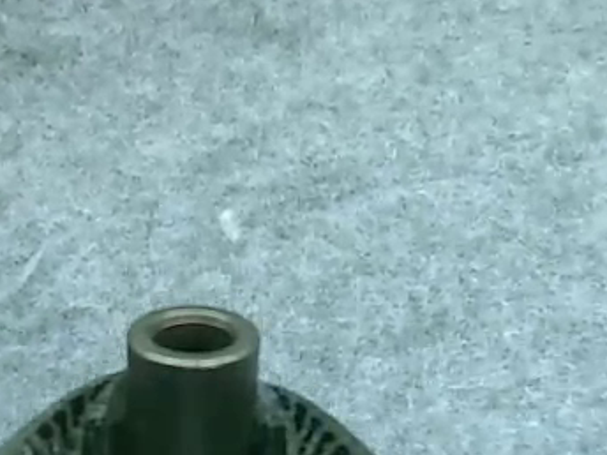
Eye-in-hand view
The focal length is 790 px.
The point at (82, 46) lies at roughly 23 centimeters from the camera.
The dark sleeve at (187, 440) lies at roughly 11 centimeters from the camera.
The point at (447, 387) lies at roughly 20 centimeters from the camera.
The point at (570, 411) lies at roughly 20 centimeters from the camera.
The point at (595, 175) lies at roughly 22 centimeters from the camera.
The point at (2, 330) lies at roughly 20 centimeters from the camera.
